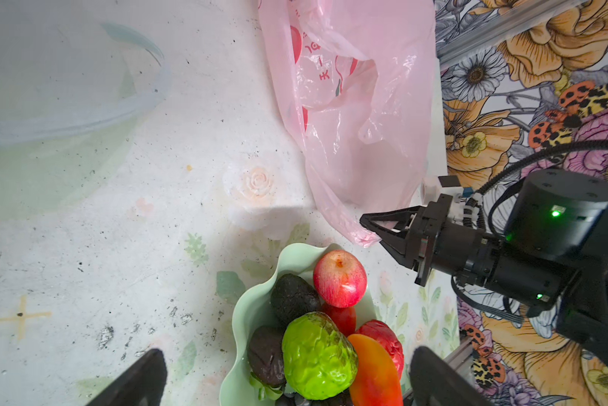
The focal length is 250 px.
the red apple @ (340, 276) how wide
I need it in centimetres. Use a full sentence. The span of the red apple @ (340, 276) from edge to edge is 6.1 cm.
From where this photo was taken, how far away is the red apple @ (340, 276), in centimetres? Use a full sentence. From where the picture was taken, the red apple @ (340, 276) is about 27.9 cm away.
In this picture, how far from the camera is the avocado @ (295, 298), in centimetres? Use a full sentence. The distance from the camera to the avocado @ (295, 298) is 29.0 cm.
